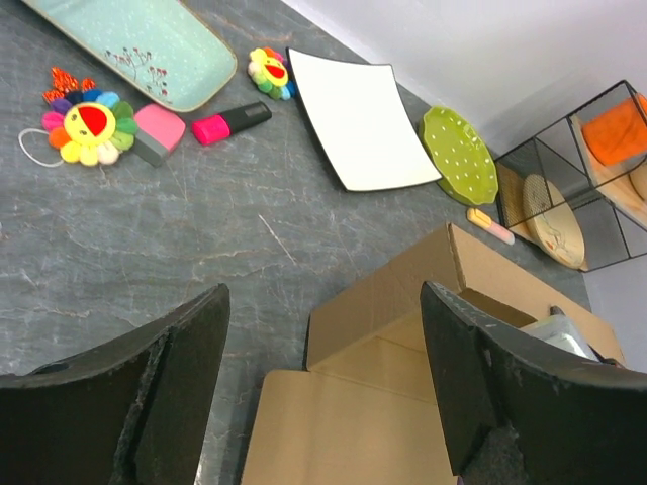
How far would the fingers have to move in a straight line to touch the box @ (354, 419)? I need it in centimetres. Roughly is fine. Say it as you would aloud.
twenty-six centimetres

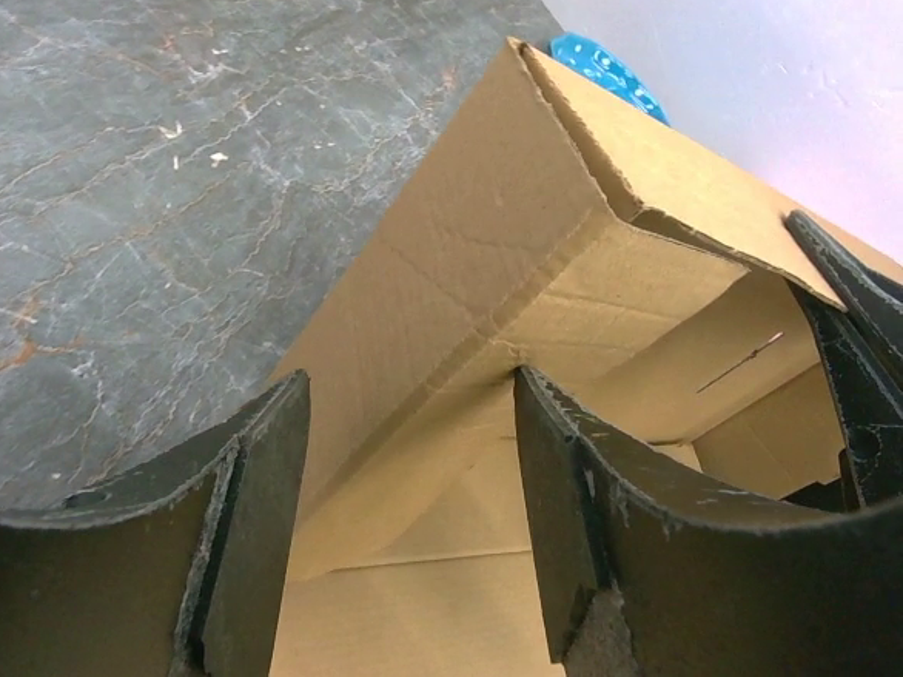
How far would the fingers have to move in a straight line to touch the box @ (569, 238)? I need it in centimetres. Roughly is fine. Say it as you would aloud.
five centimetres

